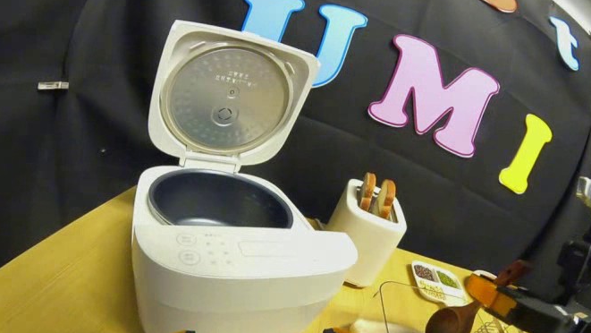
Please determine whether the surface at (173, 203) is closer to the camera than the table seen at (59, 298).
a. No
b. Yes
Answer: a. No
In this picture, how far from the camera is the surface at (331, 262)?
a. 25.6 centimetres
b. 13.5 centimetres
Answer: a. 25.6 centimetres
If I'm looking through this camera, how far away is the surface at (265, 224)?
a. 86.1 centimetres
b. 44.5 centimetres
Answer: b. 44.5 centimetres
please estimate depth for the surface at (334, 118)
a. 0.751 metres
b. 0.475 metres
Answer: a. 0.751 metres
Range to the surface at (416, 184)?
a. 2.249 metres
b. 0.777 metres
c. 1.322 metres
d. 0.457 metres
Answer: b. 0.777 metres
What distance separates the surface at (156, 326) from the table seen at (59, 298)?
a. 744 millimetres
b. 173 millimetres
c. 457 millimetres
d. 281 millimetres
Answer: b. 173 millimetres
